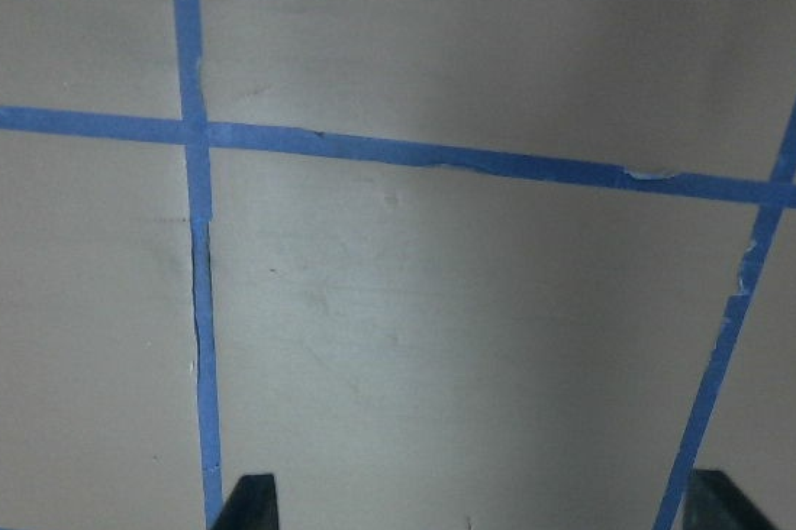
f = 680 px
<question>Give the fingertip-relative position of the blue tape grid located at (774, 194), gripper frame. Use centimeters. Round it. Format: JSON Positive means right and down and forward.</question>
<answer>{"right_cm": 13, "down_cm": -7, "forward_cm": 14}</answer>
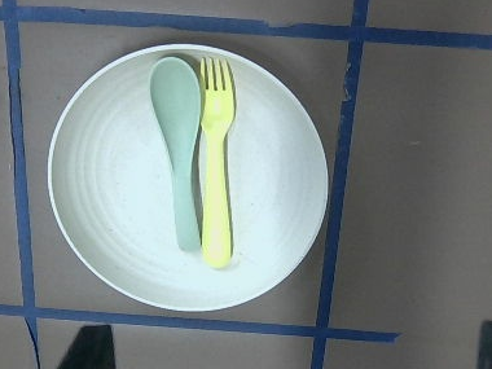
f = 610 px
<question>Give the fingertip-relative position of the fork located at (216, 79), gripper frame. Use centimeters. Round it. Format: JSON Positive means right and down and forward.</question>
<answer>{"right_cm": -4, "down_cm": -6, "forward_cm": 27}</answer>
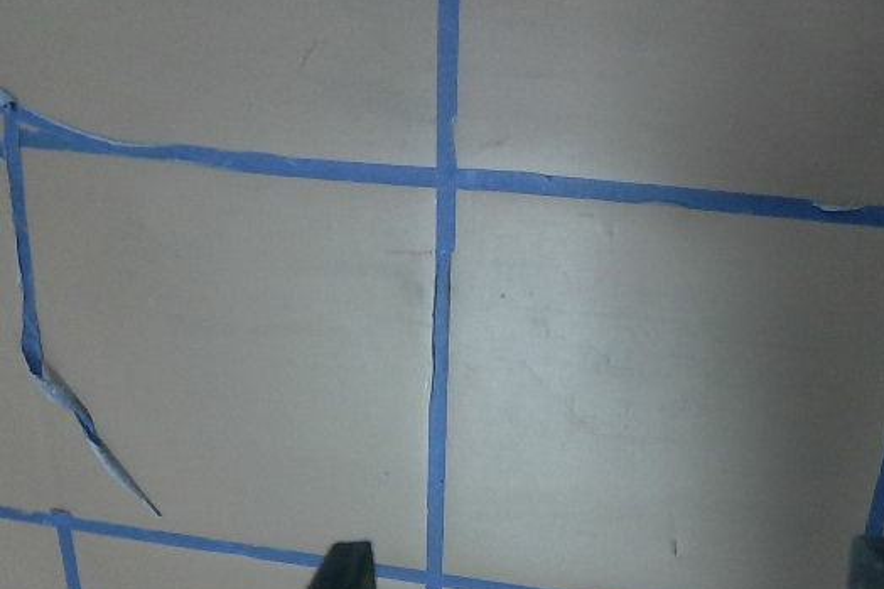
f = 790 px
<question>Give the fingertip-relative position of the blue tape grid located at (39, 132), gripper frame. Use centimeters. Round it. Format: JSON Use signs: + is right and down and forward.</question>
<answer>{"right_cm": -28, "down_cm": -11, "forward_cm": 27}</answer>
